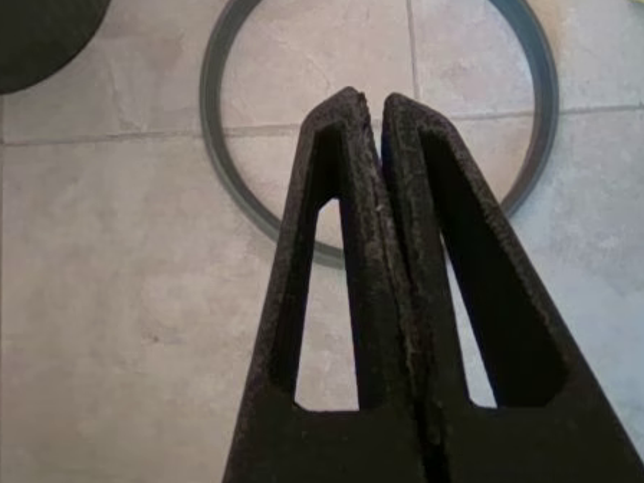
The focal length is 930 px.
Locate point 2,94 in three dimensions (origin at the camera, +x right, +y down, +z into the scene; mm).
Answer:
(-233, -107, 659)

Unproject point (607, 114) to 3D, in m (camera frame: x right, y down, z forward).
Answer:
(0.204, -0.093, 0.666)

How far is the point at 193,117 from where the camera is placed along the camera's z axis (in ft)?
2.188

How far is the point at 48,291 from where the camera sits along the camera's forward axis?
0.653 meters

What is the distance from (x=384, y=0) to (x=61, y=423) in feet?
1.238

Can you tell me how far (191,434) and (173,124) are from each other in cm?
21.8

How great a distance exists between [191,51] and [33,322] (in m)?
0.224

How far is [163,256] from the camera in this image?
2.150ft

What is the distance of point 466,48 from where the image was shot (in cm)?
67.2

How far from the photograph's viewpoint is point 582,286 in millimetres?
654

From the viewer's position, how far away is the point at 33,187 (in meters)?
0.661

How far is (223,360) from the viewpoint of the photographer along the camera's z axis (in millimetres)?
648

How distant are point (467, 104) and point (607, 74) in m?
0.104

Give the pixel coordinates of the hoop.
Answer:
(210, 82)

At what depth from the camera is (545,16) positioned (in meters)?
0.674
